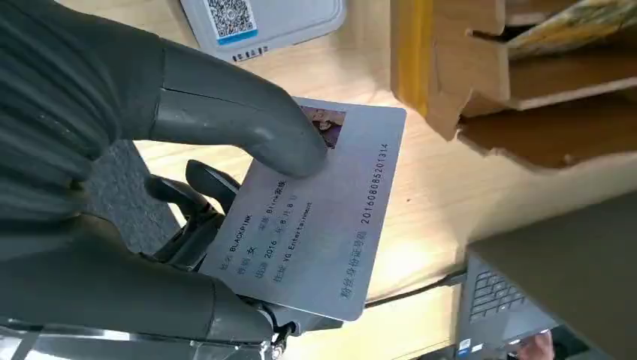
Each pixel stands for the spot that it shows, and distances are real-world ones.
What's the distance between the spot at pixel (365, 99) and the spot at pixel (383, 85)? Round it. Spell it out.
Answer:
two centimetres
Need depth of the spot at pixel (365, 99) from the camera. Round it. Spell it out.
Answer:
twenty-eight centimetres
The spot at pixel (383, 85) vs the spot at pixel (403, 177), which is nearer the lens?
Answer:
the spot at pixel (383, 85)
